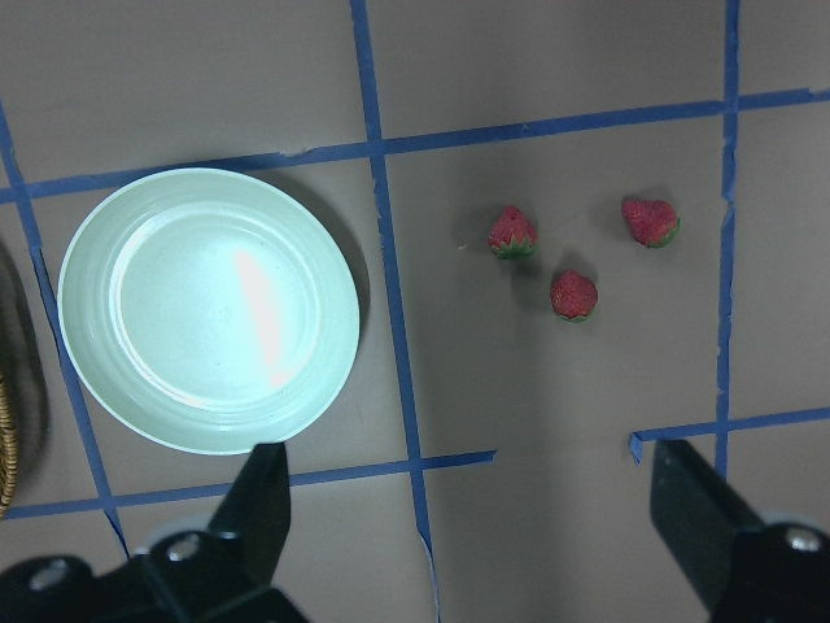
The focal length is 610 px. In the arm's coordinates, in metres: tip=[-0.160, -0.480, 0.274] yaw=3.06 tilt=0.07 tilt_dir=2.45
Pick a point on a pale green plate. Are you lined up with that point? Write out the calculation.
Pale green plate: at (209, 312)
Going straight down, the gripper lands at: (428, 269)
Gap right in the picture ≈ -0.153 m
Gap up in the picture ≈ -0.025 m
Picture right, in the arm's axes = (cos(yaw), sin(yaw)) = (cos(3.06), sin(3.06)) = (-0.997, 0.082)
Picture up, in the arm's axes = (-sin(yaw), cos(yaw)) = (-0.082, -0.997)
Move = gap right * picture right + gap up * picture up = -0.153 * (-0.997, 0.082) + (-0.025) * (-0.082, -0.997) = (0.155, 0.012) m
Target = tip + move = (-0.160, -0.480) + (0.155, 0.012) = (-0.005, -0.468) m
Distance to move = sqrt(0.155^2 + 0.012^2) = 0.155 m
Lined up (within 0.02 m)? 0.155 >= 0.02, so no
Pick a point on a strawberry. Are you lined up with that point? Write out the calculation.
Strawberry: at (652, 221)
Going straight down, the gripper lands at: (428, 269)
Gap right in the picture ≈ 0.147 m
Gap up in the picture ≈ 0.033 m
Picture right, in the arm's axes = (cos(yaw), sin(yaw)) = (cos(3.06), sin(3.06)) = (-0.997, 0.082)
Picture up, in the arm's axes = (-sin(yaw), cos(yaw)) = (-0.082, -0.997)
Move = gap right * picture right + gap up * picture up = 0.147 * (-0.997, 0.082) + 0.033 * (-0.082, -0.997) = (-0.149, -0.021) m
Target = tip + move = (-0.160, -0.480) + (-0.149, -0.021) = (-0.309, -0.501) m
Distance to move = sqrt((-0.149)^2 + (-0.021)^2) = 0.150 m
Lined up (within 0.02 m)? 0.150 >= 0.02, so no
